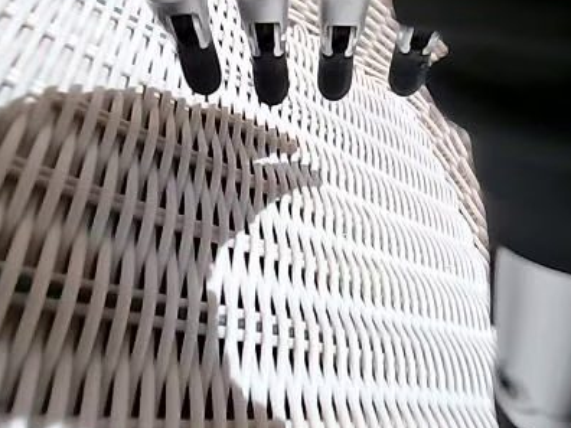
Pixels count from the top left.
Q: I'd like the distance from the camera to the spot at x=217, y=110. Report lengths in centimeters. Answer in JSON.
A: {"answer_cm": 18.5}
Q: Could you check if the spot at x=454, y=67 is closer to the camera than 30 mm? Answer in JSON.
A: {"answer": false}
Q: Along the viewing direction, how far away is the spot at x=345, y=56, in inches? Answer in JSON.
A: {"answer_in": 5.9}
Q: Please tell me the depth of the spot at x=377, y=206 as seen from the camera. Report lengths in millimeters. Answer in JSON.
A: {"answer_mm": 229}
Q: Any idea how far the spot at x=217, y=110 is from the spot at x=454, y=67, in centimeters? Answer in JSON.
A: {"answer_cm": 13.9}
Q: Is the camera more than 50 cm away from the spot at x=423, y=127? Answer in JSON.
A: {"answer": false}
